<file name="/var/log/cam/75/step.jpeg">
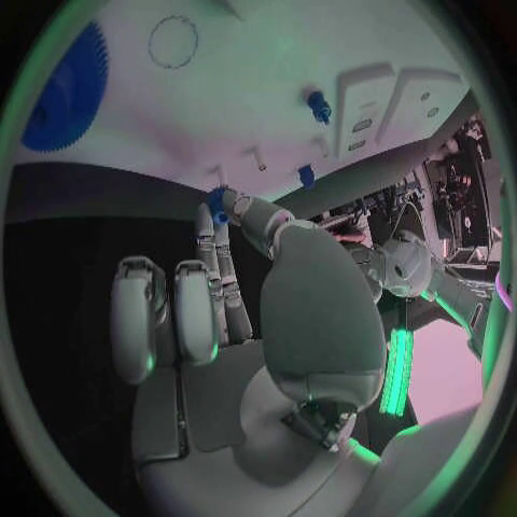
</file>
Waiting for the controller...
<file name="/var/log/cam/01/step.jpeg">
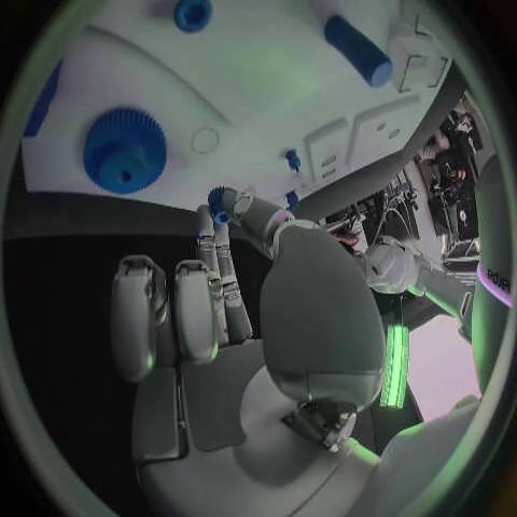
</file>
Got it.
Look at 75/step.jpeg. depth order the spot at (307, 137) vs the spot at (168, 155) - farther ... The spot at (307, 137).
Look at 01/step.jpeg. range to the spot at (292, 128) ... 116 mm.
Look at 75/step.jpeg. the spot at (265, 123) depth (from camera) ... 98 mm.
